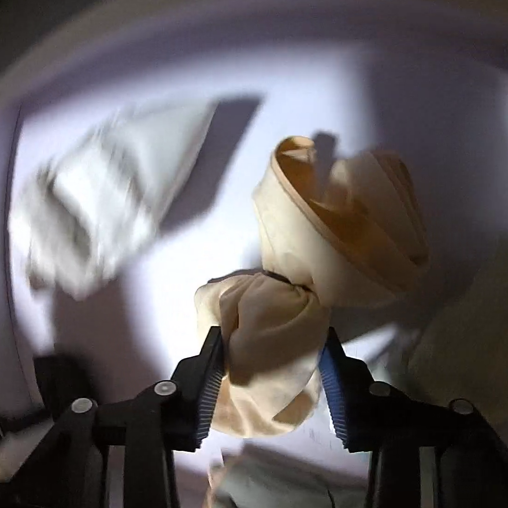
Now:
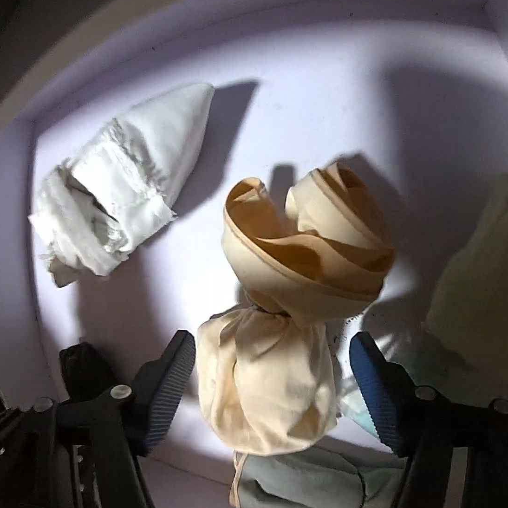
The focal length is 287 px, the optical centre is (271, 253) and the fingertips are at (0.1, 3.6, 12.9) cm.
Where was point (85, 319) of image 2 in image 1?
[62, 329]
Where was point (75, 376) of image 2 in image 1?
[56, 383]
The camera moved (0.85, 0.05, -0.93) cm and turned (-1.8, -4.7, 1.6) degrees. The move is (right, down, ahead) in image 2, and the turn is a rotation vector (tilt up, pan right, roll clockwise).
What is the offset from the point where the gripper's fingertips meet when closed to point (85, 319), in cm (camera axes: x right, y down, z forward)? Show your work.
Same point in image 1: (62, 329)
Lens distortion: too large to triangulate
Depth by eye ≈ 23.2 cm
Right of the camera ≈ -18.1 cm
Down from the camera ≈ 6.4 cm
From the fingertips = (right, down, depth) − fingertips = (-18.1, 6.4, 23.2) − (0.1, 3.6, 12.9) = (-18.2, 2.8, 10.3) cm
If I closed now, would that point be between the fingertips? no
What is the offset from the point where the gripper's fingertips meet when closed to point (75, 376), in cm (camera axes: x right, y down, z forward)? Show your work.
Same point in image 1: (56, 383)
Lens distortion: too large to triangulate
Depth by eye ≈ 19.5 cm
Right of the camera ≈ -17.5 cm
Down from the camera ≈ 11.0 cm
From the fingertips = (right, down, depth) − fingertips = (-17.5, 11.0, 19.5) − (0.1, 3.6, 12.9) = (-17.6, 7.4, 6.6) cm
If I closed now, would that point be between the fingertips? no
